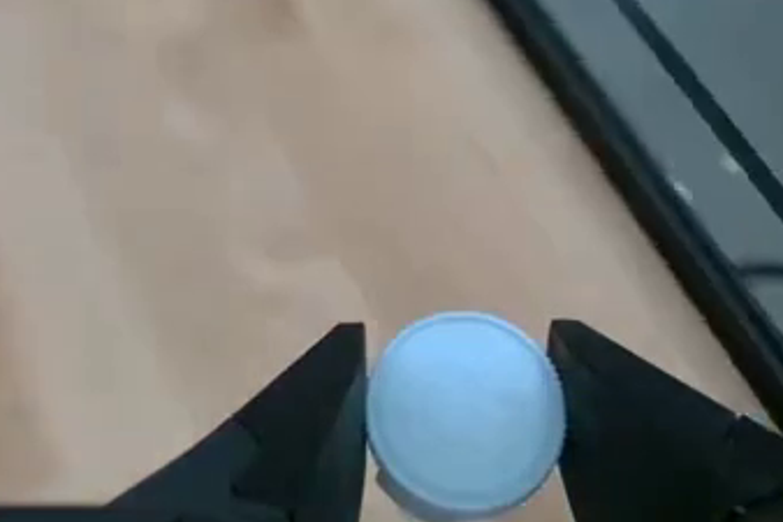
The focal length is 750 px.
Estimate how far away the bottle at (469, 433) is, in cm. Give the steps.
True size ≈ 2.7 cm
Opposite edges: (442, 312), (488, 518)
Size in the image = √((488 − 442)² + (518 − 312)²) = 211 px
Depth = focal length × true size / size in the image = 750 × 2.7 / 211 = 9.6 cm
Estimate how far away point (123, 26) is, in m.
0.374
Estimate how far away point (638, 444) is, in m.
0.074
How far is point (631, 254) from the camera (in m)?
0.391
